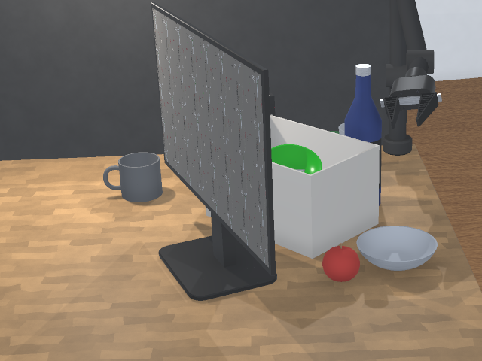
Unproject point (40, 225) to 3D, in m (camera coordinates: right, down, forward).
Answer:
(-0.421, 0.094, 1.963)

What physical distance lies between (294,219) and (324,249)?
0.278 ft

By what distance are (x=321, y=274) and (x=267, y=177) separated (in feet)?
1.19

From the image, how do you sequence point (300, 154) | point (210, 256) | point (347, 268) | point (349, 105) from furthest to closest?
point (349, 105)
point (300, 154)
point (210, 256)
point (347, 268)

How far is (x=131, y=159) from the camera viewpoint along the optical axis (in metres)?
2.10

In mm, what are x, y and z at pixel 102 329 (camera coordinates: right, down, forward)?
(-233, 250, 1572)

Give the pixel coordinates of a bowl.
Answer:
(397,247)

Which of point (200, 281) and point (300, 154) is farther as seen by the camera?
point (300, 154)

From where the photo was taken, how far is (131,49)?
241.5 cm

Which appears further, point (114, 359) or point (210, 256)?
point (210, 256)

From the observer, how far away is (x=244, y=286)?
1.66m

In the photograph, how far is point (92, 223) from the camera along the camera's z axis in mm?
1958

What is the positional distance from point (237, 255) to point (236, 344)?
0.960 feet

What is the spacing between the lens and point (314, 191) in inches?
67.73

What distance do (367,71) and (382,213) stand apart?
0.976 ft

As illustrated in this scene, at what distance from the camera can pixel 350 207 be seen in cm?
181.2

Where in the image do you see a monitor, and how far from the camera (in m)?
(217, 157), 1.615 m

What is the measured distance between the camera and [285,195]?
176.9 centimetres

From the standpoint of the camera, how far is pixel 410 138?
2236 millimetres
